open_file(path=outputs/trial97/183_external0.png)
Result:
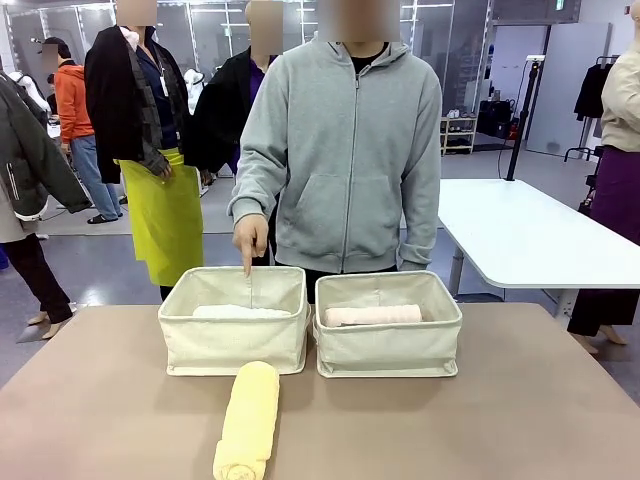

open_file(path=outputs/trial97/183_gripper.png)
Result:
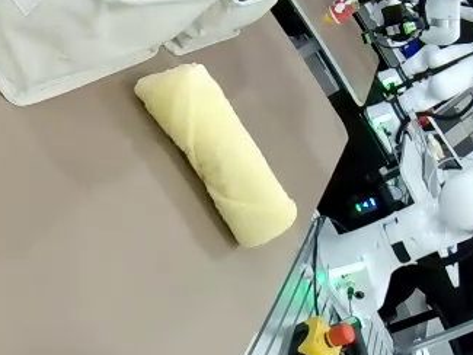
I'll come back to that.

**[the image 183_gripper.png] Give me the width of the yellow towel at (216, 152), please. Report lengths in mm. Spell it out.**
seventy millimetres

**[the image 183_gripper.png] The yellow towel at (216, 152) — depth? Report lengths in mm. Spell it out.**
five hundred fifty-one millimetres

